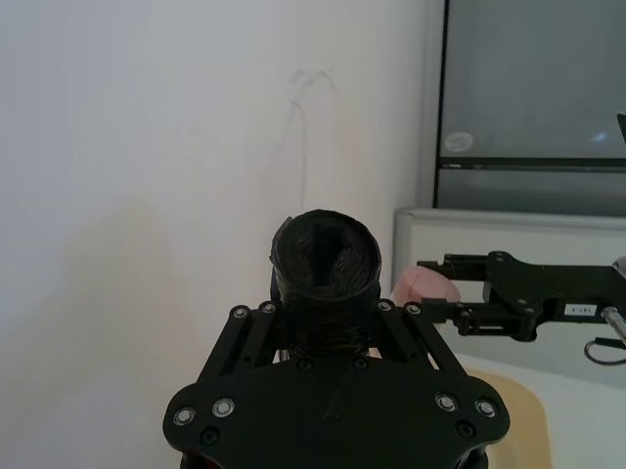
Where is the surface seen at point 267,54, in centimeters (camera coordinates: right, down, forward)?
(-3.9, -16.0, 33.7)

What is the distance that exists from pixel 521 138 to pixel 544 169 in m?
0.09

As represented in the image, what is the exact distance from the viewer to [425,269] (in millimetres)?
309

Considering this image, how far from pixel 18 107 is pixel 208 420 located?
158 mm

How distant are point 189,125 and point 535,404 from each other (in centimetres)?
45.6

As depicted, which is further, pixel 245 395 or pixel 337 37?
pixel 337 37

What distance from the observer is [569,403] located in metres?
0.74

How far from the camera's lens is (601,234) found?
0.71m

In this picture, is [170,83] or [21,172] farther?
[170,83]

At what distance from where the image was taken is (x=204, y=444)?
104 mm

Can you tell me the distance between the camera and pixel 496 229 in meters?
0.79

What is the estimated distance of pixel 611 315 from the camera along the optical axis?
0.26 metres

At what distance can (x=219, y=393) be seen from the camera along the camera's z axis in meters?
0.12

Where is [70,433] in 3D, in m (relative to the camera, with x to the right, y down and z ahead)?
(-0.125, 0.102, 0.197)

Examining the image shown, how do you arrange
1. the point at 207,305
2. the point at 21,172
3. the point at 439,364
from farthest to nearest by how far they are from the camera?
the point at 207,305
the point at 21,172
the point at 439,364

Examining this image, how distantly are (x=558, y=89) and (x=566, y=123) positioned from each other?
80mm

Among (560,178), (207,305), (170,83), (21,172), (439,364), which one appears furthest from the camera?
(560,178)

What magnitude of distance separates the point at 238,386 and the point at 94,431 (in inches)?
5.80

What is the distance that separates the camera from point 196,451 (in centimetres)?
10.0

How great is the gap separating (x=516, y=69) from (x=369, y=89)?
524 mm

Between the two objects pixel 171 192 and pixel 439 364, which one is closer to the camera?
pixel 439 364

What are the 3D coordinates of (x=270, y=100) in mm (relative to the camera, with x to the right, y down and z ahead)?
(-38, -123, 347)

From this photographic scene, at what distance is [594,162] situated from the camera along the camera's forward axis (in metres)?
0.86
